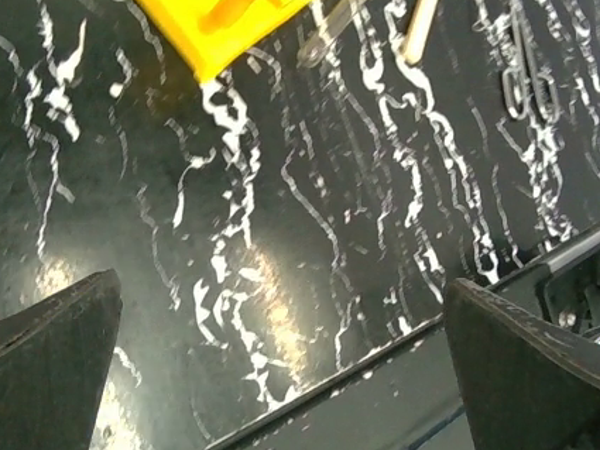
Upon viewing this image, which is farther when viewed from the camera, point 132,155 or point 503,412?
point 132,155

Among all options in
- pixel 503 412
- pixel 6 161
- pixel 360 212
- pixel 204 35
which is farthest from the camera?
pixel 360 212

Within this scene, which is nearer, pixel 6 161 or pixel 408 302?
pixel 6 161

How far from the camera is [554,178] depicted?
0.51 meters

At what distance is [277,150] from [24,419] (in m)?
0.27

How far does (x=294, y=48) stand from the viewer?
362 millimetres

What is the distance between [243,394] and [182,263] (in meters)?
0.08

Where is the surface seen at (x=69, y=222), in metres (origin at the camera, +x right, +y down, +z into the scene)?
(-0.113, -0.001, 0.268)

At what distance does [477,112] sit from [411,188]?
0.366 feet

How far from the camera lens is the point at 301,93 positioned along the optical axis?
360 mm

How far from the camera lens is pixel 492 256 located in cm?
44.2

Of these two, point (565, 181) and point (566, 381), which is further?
point (565, 181)

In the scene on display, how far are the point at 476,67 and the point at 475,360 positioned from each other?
1.299 feet

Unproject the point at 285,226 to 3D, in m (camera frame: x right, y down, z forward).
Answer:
(-0.009, 0.001, 0.338)

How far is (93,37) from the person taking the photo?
28.8 cm

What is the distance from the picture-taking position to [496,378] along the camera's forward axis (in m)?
0.12

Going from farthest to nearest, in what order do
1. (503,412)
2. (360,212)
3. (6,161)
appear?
(360,212)
(6,161)
(503,412)

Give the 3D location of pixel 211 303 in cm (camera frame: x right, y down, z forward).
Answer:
(-4.9, 4.4, 30.4)

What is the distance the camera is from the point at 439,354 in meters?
0.39

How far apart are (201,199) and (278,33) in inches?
5.05

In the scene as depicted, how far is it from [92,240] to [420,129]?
0.26 m

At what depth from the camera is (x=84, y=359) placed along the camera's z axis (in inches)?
4.71

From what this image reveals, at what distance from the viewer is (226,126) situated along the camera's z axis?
0.33 meters
